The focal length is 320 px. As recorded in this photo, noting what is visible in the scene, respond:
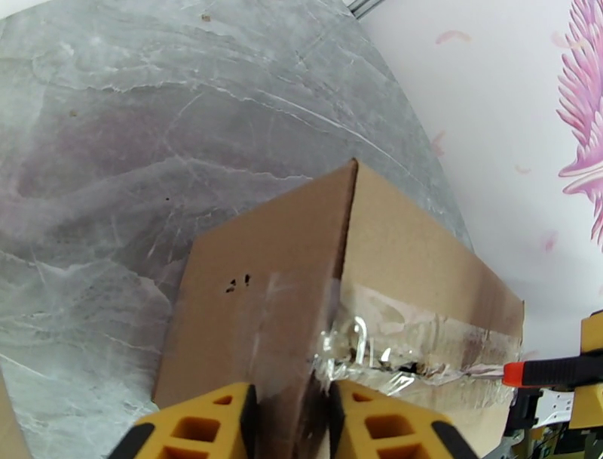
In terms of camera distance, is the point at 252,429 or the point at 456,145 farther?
the point at 456,145

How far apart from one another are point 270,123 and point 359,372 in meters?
0.276

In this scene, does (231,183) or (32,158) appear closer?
(32,158)

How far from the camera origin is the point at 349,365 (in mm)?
89

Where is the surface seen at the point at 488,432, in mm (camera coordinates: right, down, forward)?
(132, 132, 148)

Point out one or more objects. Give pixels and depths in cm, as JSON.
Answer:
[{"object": "orange-and-black cutter", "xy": [543, 372], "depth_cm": 10.5}]

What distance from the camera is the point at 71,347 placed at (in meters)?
0.163

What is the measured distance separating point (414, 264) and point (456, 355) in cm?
5.6

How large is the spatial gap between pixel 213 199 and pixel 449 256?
0.190m

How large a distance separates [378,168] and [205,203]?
0.250m

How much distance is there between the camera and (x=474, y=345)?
0.452 feet

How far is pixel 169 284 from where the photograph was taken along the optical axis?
0.219m

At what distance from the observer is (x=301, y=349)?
88 millimetres

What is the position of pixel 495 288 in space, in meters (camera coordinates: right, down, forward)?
(0.123, 0.032, 0.162)

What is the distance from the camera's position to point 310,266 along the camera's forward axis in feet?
0.332

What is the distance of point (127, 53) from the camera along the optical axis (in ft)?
0.743

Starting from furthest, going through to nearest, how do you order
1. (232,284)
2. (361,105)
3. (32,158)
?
(361,105) > (32,158) > (232,284)

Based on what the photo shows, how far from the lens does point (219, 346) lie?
133 millimetres
